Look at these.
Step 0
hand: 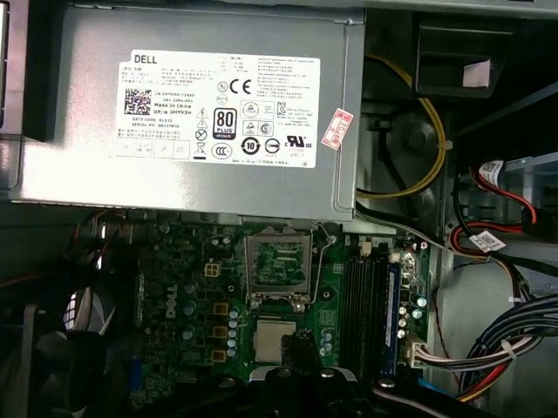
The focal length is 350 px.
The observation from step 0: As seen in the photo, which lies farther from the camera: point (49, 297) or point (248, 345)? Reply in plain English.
Farther: point (248, 345)
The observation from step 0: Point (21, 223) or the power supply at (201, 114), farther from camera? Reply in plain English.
Point (21, 223) is the farther one.
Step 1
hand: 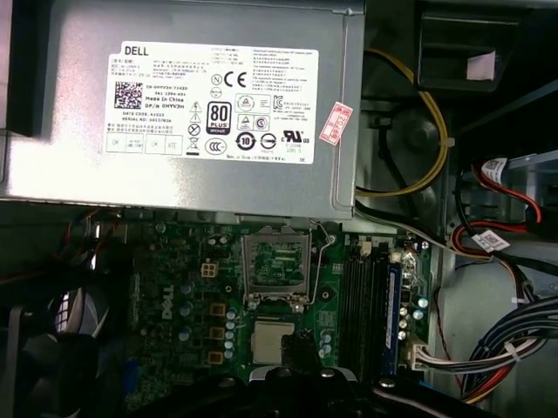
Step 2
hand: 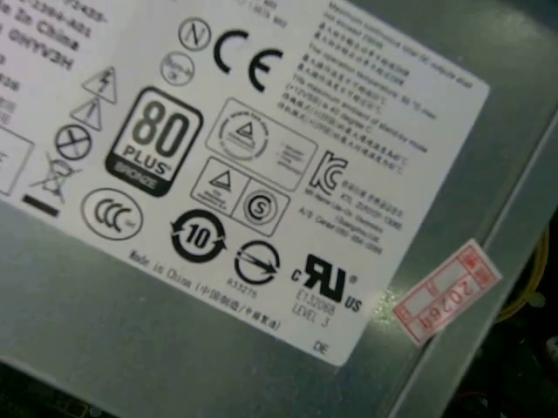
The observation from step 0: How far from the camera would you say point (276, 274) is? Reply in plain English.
27.3 centimeters, roughly.
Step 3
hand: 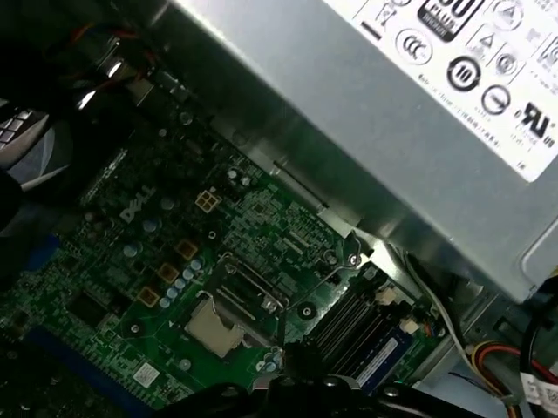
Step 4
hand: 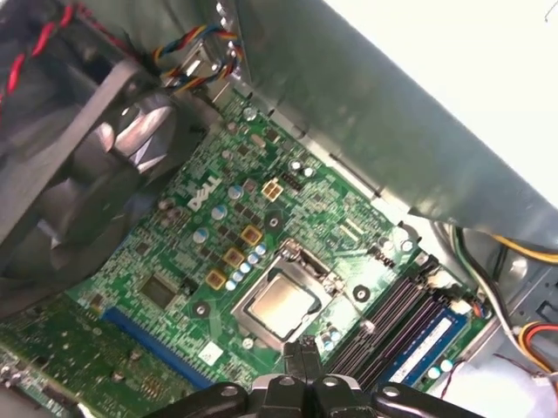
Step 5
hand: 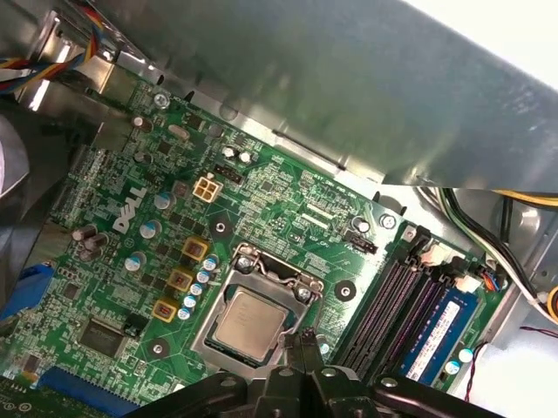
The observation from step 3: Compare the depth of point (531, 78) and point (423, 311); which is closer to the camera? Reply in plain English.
The closer one is point (531, 78).
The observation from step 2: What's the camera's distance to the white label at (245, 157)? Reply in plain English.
About 4.4 centimeters.
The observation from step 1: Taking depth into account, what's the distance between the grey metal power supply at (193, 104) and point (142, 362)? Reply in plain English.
It comes to 22.3 centimeters.
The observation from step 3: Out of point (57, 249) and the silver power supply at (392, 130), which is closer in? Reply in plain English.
The silver power supply at (392, 130), I think.
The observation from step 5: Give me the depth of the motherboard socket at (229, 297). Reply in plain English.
Looks like 18.0 centimeters.
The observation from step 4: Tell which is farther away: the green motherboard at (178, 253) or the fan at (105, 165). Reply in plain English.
The green motherboard is further.
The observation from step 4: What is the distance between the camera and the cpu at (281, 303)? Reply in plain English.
Maybe 22.0 centimeters.
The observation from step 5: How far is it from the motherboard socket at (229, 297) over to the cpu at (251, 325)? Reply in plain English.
About 1.9 centimeters, straight-line.
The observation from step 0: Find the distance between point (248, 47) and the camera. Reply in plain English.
Roughly 13.2 centimeters.
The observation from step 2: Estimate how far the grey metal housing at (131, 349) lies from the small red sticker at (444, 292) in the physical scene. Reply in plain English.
Somewhere around 4.2 centimeters.
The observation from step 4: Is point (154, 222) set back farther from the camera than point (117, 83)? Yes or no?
Yes.
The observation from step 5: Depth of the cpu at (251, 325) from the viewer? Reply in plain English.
About 18.0 centimeters from the camera.
